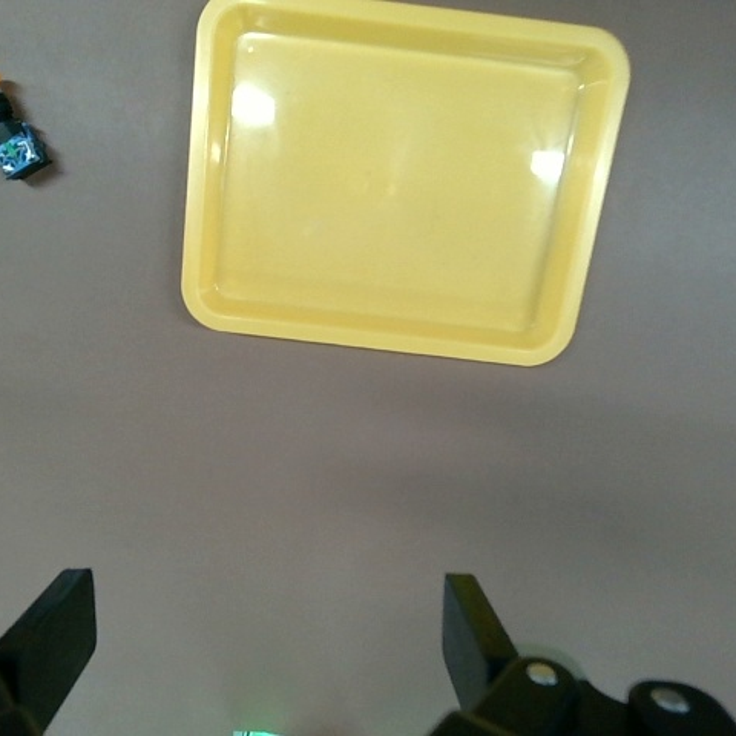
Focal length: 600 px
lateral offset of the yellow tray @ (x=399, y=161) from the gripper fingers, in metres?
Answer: Right 0.086 metres.
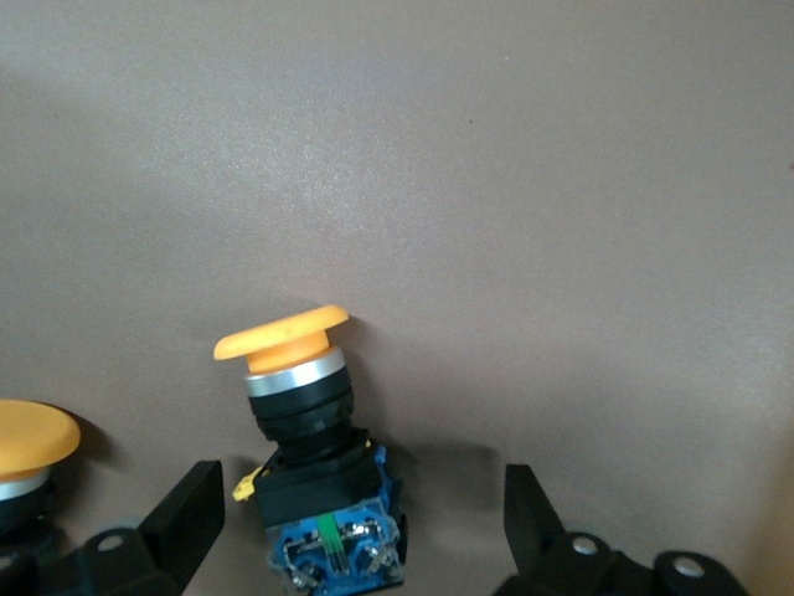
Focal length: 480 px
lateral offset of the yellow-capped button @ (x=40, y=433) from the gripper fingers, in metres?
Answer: Left 0.098 metres.
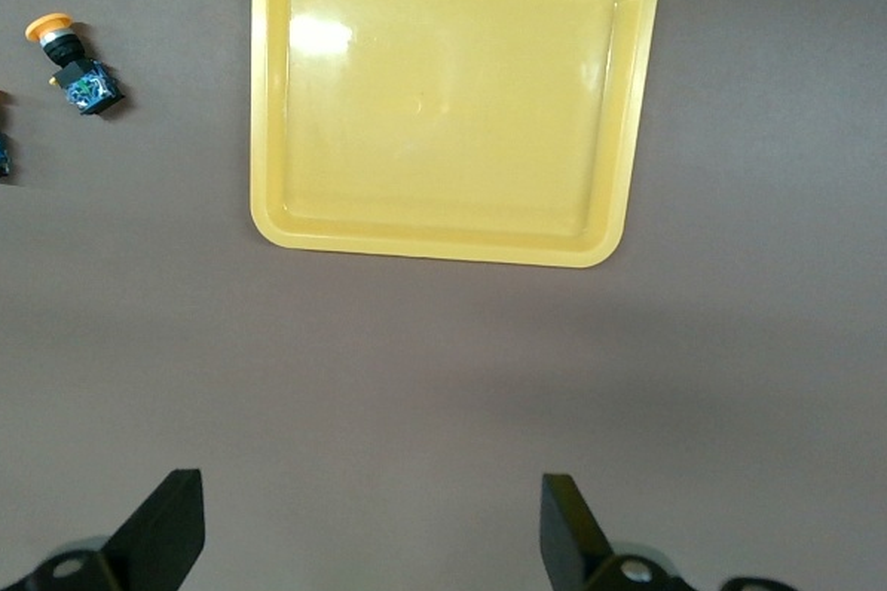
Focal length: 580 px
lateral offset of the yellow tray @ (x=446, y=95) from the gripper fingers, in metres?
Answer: Right 0.042 metres.
